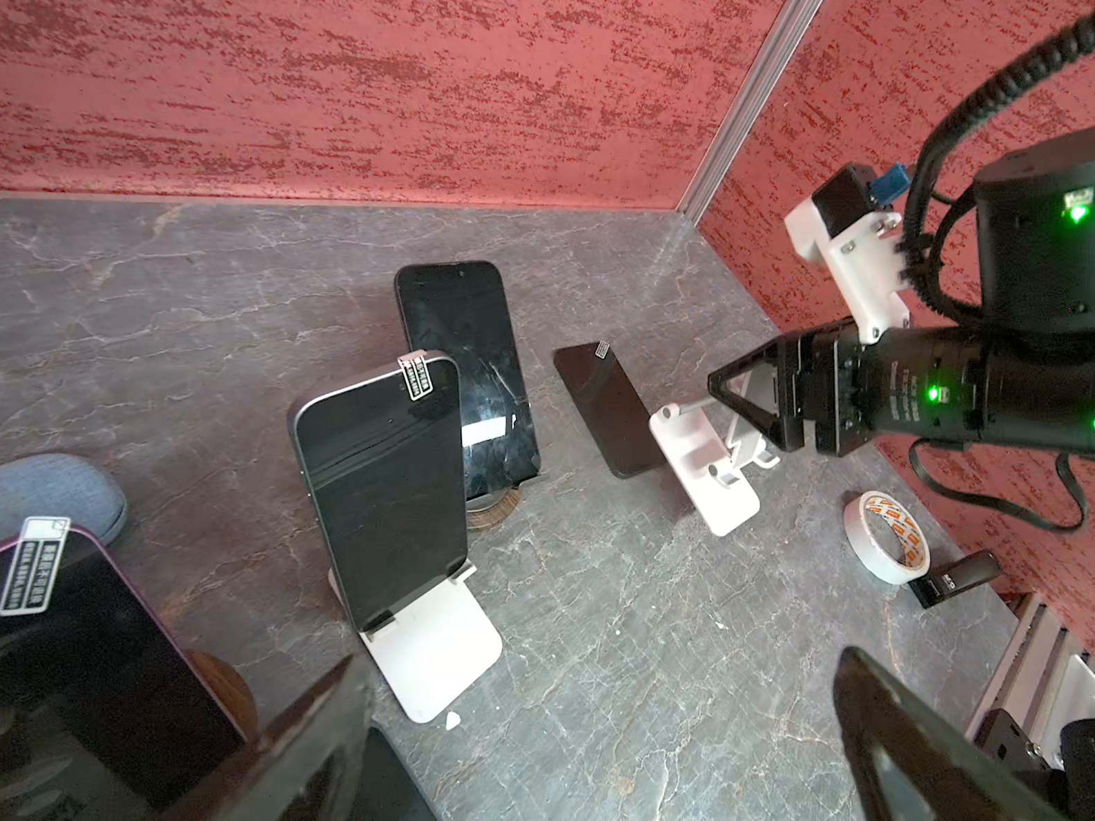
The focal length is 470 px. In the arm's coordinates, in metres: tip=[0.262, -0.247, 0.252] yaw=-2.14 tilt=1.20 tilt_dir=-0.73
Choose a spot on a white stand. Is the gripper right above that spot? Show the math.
White stand: at (435, 648)
Going straight down, the gripper lands at: (439, 783)
Offset right in the picture ≈ -0.017 m
Offset up in the picture ≈ 0.064 m
Picture right, in the arm's axes = (cos(yaw), sin(yaw)) = (cos(-2.14), sin(-2.14)) = (-0.539, -0.842)
Picture up, in the arm's axes = (-sin(yaw), cos(yaw)) = (0.842, -0.539)
Move = offset right × picture right + offset up × picture up = -0.017 × (-0.539, -0.842) + 0.064 × (0.842, -0.539) = (0.063, -0.020) m
New position = tip + move = (0.262, -0.247) + (0.063, -0.020) = (0.325, -0.267) m
Length of the move = √(0.063² + (-0.020)²) = 0.066 m
Lined up (within 0.02 m)? 0.066 ≥ 0.02, so no
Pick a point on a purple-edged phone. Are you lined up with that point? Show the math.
Purple-edged phone: at (90, 726)
Going straight down, the gripper lands at: (439, 783)
Offset right in the picture ≈ -0.137 m
Offset up in the picture ≈ 0.008 m
Picture right, in the arm's axes = (cos(yaw), sin(yaw)) = (cos(-2.14), sin(-2.14)) = (-0.539, -0.842)
Picture up, in the arm's axes = (-sin(yaw), cos(yaw)) = (0.842, -0.539)
Move = offset right × picture right + offset up × picture up = -0.137 × (-0.539, -0.842) + 0.008 × (0.842, -0.539) = (0.081, 0.111) m
New position = tip + move = (0.262, -0.247) + (0.081, 0.111) = (0.343, -0.136) m
Length of the move = √(0.081² + 0.111²) = 0.137 m
Lined up (within 0.02 m)? 0.137 ≥ 0.02, so no
